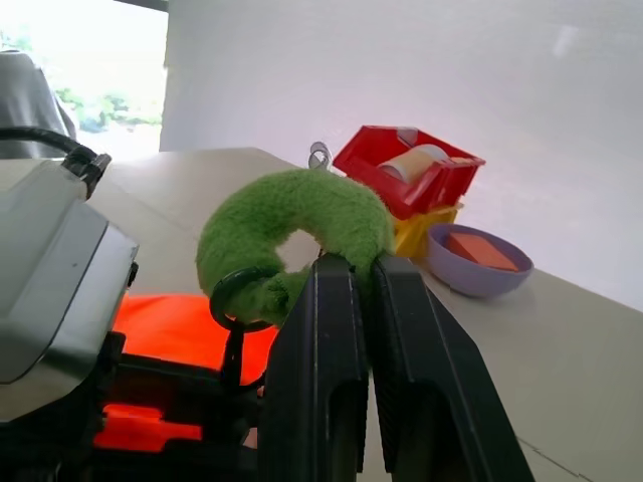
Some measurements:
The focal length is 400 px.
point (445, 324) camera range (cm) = 6.7
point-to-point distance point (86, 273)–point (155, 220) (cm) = 42.7
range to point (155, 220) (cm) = 49.9
